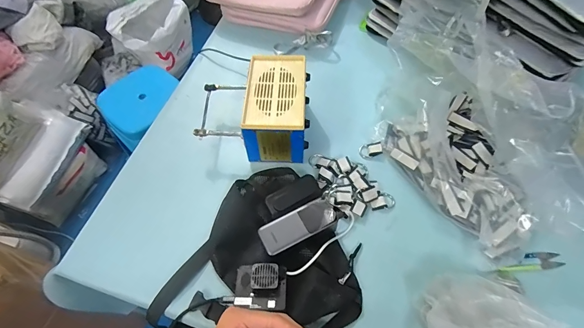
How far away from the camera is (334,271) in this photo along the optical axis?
510mm

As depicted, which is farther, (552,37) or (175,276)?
(552,37)

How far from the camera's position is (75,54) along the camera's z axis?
52.41 inches

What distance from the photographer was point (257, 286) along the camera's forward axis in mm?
472

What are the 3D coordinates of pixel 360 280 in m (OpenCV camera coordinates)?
(0.112, 0.190, 0.521)

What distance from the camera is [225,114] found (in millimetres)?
715

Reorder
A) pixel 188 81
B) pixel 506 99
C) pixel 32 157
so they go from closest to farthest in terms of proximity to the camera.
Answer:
pixel 506 99
pixel 188 81
pixel 32 157

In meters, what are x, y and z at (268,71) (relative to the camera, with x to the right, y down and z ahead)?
(-0.046, -0.178, 0.615)

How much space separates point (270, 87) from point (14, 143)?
977mm

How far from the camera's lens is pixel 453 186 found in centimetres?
55.5

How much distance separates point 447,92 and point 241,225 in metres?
0.452

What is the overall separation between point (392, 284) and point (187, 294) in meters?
0.330

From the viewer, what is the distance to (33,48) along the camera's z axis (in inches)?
48.19

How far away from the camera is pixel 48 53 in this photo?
1265mm

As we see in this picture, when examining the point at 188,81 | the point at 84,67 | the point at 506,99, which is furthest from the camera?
the point at 84,67

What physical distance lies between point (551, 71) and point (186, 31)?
1.535 meters

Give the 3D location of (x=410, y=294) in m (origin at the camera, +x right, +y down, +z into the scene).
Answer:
(0.185, 0.205, 0.499)

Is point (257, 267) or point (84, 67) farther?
point (84, 67)

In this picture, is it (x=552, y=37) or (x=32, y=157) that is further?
(x=32, y=157)

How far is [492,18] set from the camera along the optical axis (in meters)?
0.661

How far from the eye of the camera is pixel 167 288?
0.518m

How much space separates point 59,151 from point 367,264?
1.222 meters

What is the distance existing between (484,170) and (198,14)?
2025 mm
